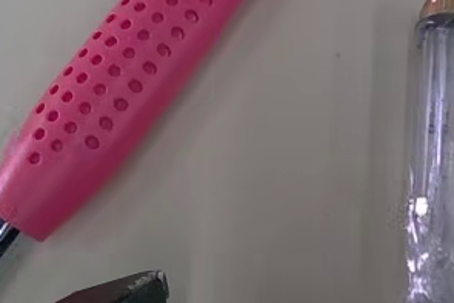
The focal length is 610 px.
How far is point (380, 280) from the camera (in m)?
0.119
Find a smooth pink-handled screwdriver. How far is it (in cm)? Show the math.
Pixel: (99, 109)
Edge pixels: (26, 118), (105, 181)
Apparent size = sqrt((105 - 26)^2 + (181 - 118)^2) = 101 px
True size ≈ 1.9 cm
Depth = focal length * true size / apparent size = 610 * 1.9 / 101 = 11.5 cm
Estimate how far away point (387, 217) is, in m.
0.122
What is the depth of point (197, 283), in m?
0.120
